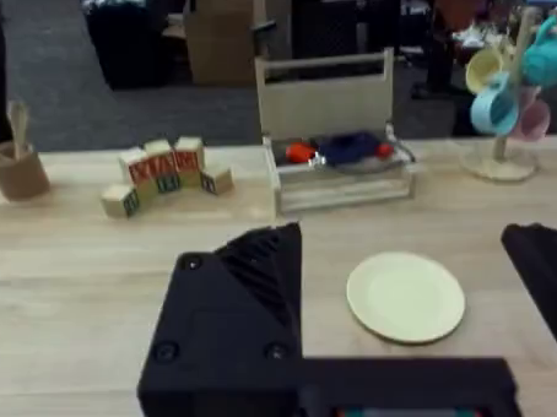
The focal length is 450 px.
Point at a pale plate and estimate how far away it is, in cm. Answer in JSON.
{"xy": [405, 293], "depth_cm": 45.3}
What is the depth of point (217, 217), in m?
0.562
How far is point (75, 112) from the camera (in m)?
2.898
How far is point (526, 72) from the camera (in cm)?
53.9
